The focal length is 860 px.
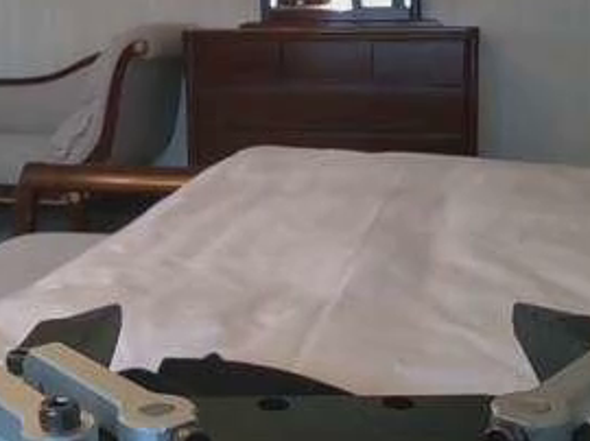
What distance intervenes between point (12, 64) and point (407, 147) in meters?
1.872

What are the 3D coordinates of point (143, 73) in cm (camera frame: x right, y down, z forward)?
(-56.8, -55.4, 316.7)

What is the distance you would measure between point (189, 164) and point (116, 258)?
2.266 metres

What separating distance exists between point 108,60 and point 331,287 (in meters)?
2.404

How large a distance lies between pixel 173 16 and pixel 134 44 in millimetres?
656

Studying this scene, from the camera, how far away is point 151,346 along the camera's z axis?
815 mm

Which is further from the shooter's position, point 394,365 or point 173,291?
point 173,291

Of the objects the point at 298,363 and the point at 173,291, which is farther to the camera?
the point at 173,291

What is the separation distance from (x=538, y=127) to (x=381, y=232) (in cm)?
251.3

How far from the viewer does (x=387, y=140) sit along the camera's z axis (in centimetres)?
318.9

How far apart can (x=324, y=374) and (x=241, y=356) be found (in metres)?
0.082

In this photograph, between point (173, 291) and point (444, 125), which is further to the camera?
point (444, 125)

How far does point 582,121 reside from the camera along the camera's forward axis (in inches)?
136.15

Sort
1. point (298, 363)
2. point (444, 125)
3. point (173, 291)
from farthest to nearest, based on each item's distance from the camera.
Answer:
point (444, 125) → point (173, 291) → point (298, 363)

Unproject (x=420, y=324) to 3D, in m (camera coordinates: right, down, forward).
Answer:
(0.123, 0.100, 0.872)

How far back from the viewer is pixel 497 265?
3.461 ft

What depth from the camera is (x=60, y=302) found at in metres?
0.930

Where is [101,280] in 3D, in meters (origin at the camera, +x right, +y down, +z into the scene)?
(-0.226, 0.068, 1.013)

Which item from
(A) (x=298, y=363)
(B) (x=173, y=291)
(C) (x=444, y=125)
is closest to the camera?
(A) (x=298, y=363)

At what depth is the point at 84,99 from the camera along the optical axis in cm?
369.7

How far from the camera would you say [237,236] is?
3.900 ft

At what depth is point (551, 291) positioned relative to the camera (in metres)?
0.957

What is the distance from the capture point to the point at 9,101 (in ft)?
12.383
